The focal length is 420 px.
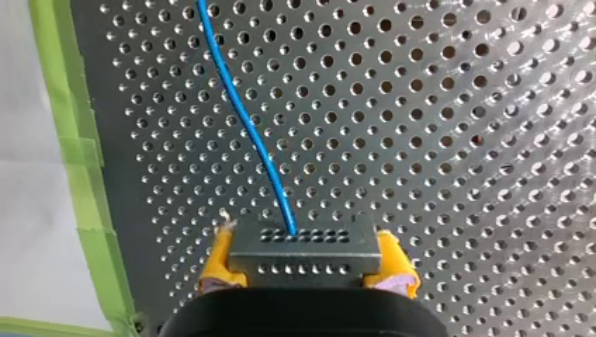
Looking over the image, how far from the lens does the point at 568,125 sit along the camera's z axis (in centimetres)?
27.5

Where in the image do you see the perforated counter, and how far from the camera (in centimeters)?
[457,141], 29.6 centimeters

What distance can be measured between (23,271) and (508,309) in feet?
1.599

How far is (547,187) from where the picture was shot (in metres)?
0.292

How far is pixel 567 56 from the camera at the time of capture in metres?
0.262

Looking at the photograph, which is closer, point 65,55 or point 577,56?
point 577,56

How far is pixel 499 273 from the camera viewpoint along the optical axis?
0.324 m

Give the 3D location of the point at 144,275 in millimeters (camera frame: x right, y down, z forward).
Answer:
(-154, 94, 419)

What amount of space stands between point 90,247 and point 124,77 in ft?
0.599

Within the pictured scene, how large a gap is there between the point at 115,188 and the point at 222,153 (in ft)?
0.380

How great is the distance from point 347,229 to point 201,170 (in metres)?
0.258

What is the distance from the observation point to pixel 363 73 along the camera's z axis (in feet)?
0.968

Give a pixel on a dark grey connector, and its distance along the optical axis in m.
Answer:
[305, 249], 0.111 m

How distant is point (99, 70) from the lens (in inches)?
13.65

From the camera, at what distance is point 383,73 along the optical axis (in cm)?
29.2

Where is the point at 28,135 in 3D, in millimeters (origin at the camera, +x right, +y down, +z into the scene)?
(-253, -42, 396)

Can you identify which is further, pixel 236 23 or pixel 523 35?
pixel 236 23

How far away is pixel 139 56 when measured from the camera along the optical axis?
33.3cm

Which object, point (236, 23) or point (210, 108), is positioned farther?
point (210, 108)
